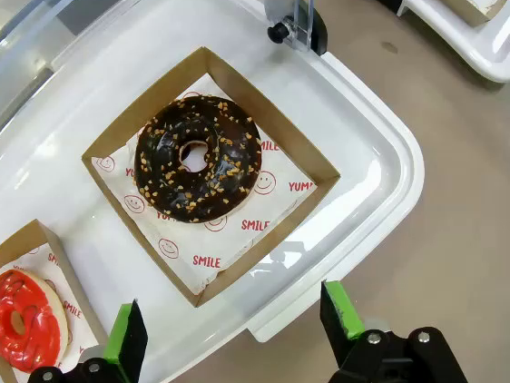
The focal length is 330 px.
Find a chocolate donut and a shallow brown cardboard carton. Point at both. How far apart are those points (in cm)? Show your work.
Chocolate donut: pixel (202, 196), depth ≈ 21.2 cm
Shallow brown cardboard carton: pixel (202, 62), depth ≈ 24.5 cm
Difference across the image ≈ 10.6 cm
Depth difference = 24.5 - 21.2 = 3.3 cm
Total distance = √(difference across the image² + depth difference²) = √(10.6² + 3.3²) = 11.1 cm
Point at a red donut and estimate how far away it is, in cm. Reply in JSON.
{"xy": [33, 343], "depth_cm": 22.4}
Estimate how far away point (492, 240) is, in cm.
21.1
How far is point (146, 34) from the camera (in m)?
0.281
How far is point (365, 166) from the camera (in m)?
0.230
